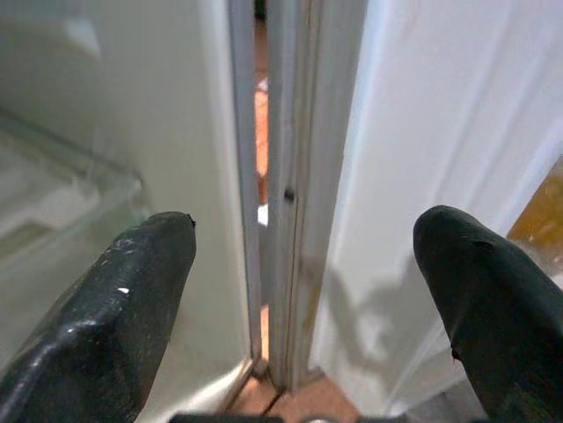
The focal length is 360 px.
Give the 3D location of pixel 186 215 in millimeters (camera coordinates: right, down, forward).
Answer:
(-27, 2, 98)

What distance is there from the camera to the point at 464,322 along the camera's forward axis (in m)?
0.08

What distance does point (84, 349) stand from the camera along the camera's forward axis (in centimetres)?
5.4

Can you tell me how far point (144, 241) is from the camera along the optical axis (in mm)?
74

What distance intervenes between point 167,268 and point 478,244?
0.07 m

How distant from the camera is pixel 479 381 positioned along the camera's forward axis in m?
0.07

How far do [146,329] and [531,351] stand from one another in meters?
0.07

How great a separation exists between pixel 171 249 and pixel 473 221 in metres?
0.07

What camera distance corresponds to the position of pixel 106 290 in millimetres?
61

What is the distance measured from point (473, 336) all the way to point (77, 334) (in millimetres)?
74

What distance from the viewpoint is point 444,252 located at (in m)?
0.09

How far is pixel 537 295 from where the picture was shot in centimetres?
6.0

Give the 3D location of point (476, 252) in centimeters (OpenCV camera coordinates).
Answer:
(4.0, 0.9, 7.4)

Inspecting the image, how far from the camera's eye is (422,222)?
9.9cm

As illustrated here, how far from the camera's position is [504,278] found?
66 mm

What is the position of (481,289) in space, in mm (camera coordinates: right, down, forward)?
(39, 16, 71)

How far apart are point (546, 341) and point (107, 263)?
7.7 cm
